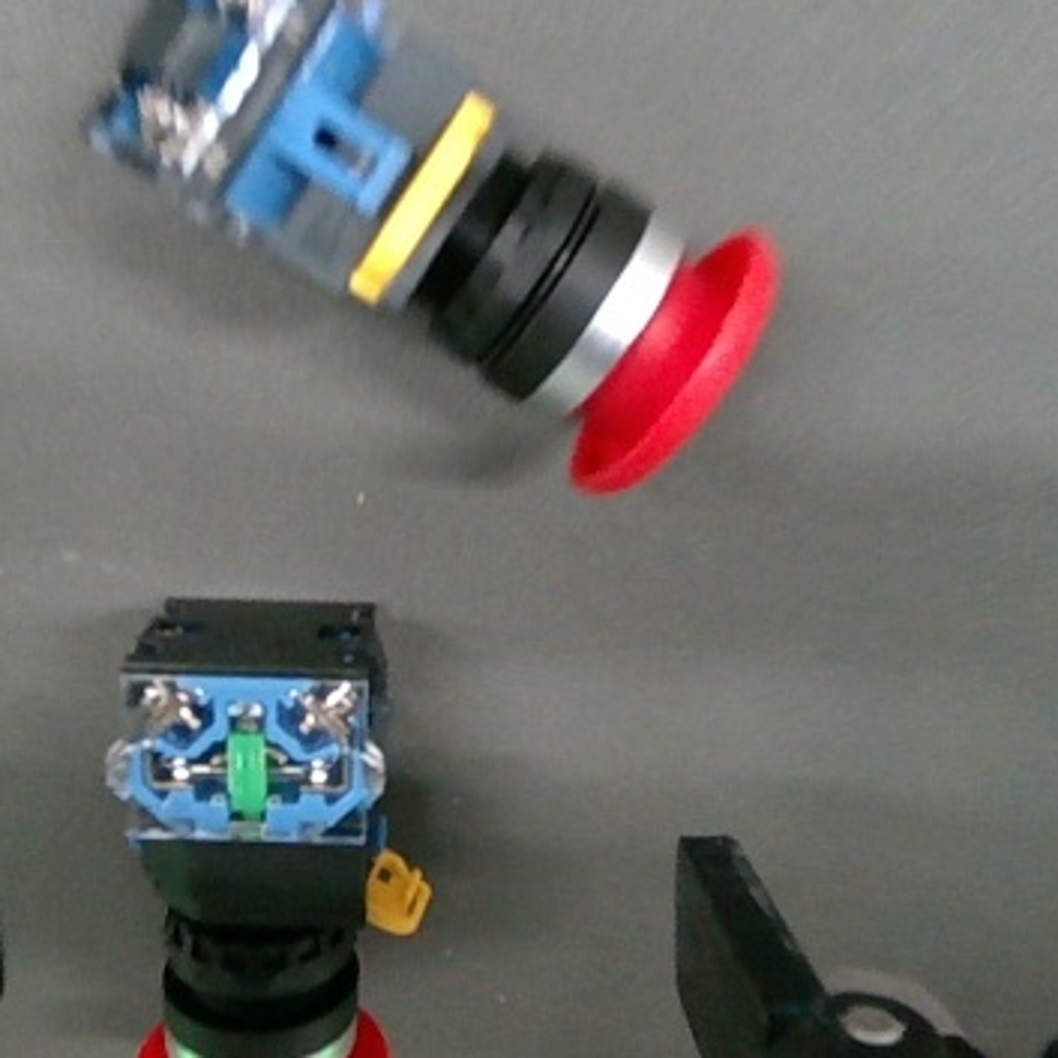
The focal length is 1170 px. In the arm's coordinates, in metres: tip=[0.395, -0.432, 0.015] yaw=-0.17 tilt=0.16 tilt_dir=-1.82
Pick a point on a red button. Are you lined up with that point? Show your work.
Red button: pixel (250, 918)
Spot straight below the gripper: (341, 916)
Offset right in the picture ≈ -0.011 m
Offset up in the picture ≈ 0.007 m
Picture right, in the arm's axes = (cos(yaw), sin(yaw)) = (cos(-0.17), sin(-0.17)) = (0.986, -0.169)
Picture up, in the arm's axes = (-sin(yaw), cos(yaw)) = (0.169, 0.986)
Move = offset right × picture right + offset up × picture up = -0.011 × (0.986, -0.169) + 0.007 × (0.169, 0.986) = (-0.010, 0.009) m
New position = tip + move = (0.395, -0.432) + (-0.010, 0.009) = (0.385, -0.423) m
Length of the move = √((-0.010)² + 0.009²) = 0.013 m
Lined up (within 0.02 m)? 0.013 < 0.02, so yes
